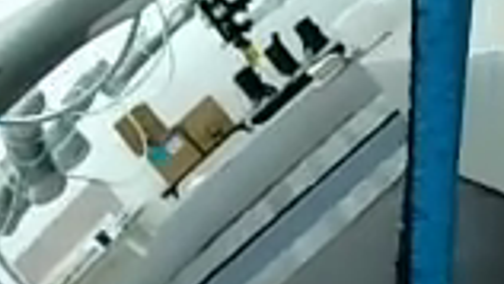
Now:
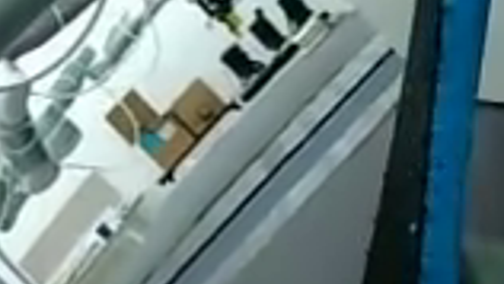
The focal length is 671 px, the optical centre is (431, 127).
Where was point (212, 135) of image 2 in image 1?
[219, 155]
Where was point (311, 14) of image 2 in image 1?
[326, 43]
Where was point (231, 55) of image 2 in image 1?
[244, 77]
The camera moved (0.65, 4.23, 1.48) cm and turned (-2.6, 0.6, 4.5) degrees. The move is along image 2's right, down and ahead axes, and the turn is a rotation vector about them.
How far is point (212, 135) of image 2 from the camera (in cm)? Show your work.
In image 1: (219, 155)
Lens distortion: too large to triangulate
Depth ≈ 424.3 cm
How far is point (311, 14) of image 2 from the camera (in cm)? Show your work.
In image 1: (326, 43)
Lens distortion: small
Corrected for the turn = (326, 43) rotated by (2.6, -0.6, -4.5) degrees = (311, 21)
Parallax in y = 21 − 14 = 7 px, too small to triangulate
Depth ≈ 389.8 cm
